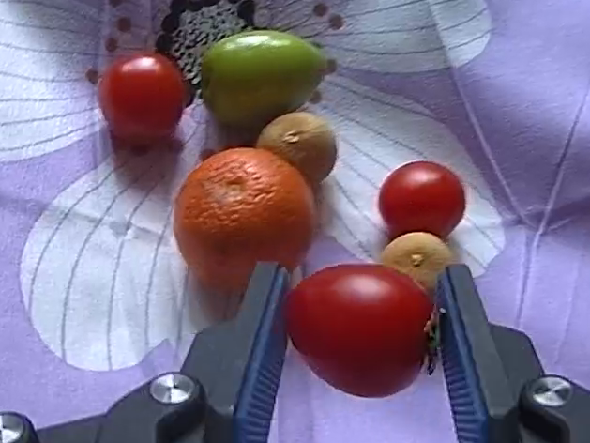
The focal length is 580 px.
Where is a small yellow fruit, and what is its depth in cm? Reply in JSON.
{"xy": [302, 139], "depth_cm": 18.5}
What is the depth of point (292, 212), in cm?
15.8
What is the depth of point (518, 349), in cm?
9.3
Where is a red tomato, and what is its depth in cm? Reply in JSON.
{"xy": [355, 321], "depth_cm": 10.4}
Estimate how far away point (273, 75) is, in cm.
19.5
